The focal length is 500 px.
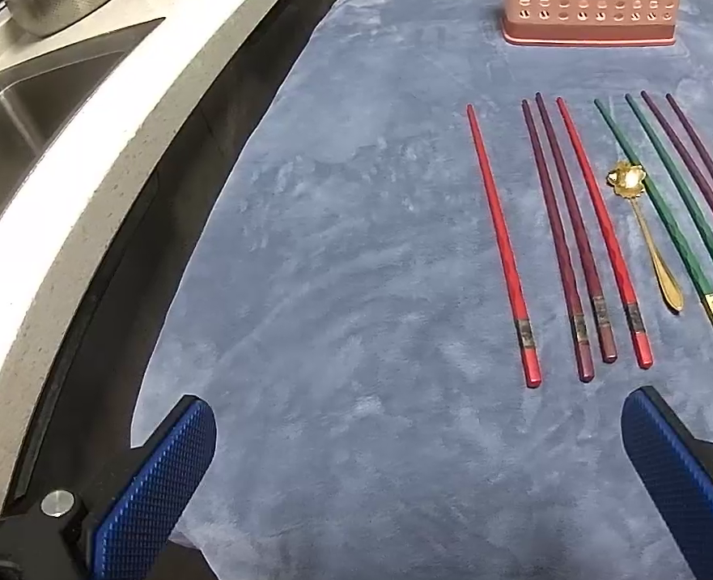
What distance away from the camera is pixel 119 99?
0.405 meters

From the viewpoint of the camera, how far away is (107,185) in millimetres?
339

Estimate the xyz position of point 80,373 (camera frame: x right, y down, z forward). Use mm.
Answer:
(-204, 64, 324)

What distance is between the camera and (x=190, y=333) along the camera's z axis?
1.071ft

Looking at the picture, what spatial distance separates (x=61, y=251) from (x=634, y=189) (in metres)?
0.398

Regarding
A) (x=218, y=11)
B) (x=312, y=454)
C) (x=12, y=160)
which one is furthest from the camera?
(x=12, y=160)

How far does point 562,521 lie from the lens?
21.2 cm

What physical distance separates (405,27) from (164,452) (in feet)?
1.683

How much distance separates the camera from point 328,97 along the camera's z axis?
1.427 ft

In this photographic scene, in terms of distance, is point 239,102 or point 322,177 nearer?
point 322,177

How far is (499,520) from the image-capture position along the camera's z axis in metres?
0.221

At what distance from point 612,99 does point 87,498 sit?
43.6 cm

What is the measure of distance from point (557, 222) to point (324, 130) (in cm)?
21.3

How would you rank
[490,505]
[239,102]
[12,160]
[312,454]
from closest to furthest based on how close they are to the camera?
1. [490,505]
2. [312,454]
3. [239,102]
4. [12,160]

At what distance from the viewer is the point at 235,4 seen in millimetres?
483

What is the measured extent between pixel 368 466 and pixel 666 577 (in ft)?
0.546

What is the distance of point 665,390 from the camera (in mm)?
230

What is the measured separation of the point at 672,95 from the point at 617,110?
6.5 centimetres

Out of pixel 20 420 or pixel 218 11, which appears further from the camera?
pixel 218 11

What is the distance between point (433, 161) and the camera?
0.361 meters

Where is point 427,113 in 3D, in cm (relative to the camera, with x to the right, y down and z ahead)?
(5.8, -14.6, 39.3)

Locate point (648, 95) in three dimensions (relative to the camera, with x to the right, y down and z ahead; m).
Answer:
(0.253, -0.168, 0.356)

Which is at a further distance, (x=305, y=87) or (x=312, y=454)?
(x=305, y=87)
